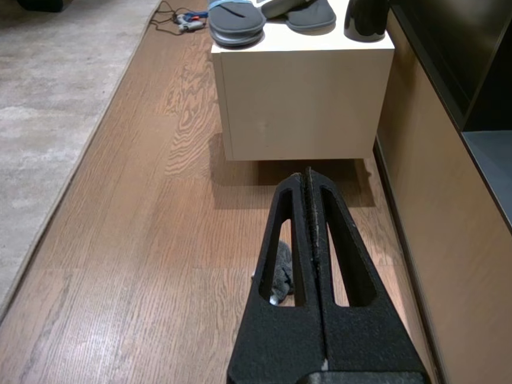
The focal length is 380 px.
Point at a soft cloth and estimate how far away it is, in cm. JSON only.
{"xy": [234, 16], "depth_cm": 81.2}
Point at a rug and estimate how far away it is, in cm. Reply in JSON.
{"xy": [8, 76], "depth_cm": 150.7}
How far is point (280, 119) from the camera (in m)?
0.905
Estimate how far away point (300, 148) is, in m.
0.971
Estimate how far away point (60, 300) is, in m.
0.851
